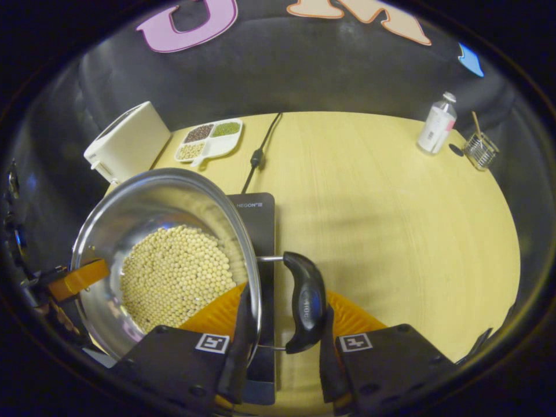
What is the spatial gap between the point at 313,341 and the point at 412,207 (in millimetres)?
294

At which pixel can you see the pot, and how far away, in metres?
(165, 255), 0.196 metres

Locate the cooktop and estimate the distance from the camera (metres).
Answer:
[258,214], 0.222 metres

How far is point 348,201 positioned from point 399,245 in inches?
4.57

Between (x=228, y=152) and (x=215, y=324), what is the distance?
35.2cm

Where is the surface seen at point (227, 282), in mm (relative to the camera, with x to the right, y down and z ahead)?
(-51, 85, 171)

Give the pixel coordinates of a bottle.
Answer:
[435,123]

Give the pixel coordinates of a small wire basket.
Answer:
(480, 150)

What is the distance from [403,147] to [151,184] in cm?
48.4

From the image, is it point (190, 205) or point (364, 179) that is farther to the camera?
point (364, 179)

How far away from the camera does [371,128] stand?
1.269ft

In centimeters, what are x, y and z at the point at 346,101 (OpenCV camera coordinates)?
(18.2, -32.7, 39.9)

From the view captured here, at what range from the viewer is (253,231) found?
8.27 inches

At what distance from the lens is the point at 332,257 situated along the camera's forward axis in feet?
0.793

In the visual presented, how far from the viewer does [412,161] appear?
31.6 cm

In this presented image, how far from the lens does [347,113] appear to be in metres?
0.431

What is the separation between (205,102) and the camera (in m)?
0.394

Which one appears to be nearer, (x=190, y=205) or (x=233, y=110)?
(x=190, y=205)

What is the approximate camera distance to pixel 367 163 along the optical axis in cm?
32.4

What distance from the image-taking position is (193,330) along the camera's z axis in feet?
0.222

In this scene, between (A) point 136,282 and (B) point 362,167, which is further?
(B) point 362,167

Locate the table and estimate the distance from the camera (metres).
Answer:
(402,231), 0.244 metres
